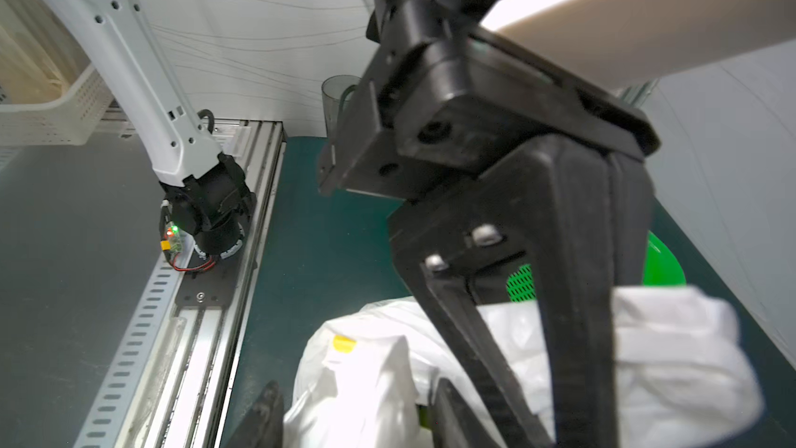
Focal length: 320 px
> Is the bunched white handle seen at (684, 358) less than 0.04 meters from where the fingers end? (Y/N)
N
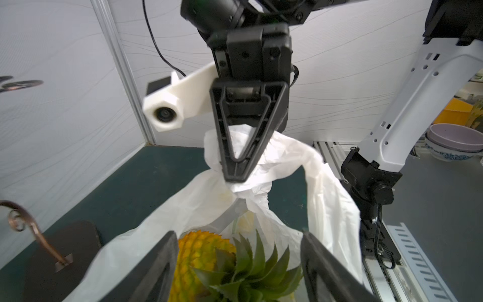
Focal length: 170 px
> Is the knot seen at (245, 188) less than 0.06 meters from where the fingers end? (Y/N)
Y
